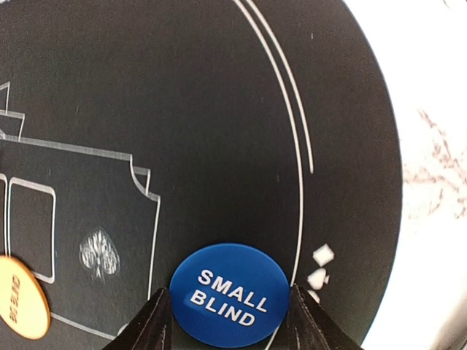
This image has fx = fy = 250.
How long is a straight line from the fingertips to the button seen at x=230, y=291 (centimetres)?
0.9 cm
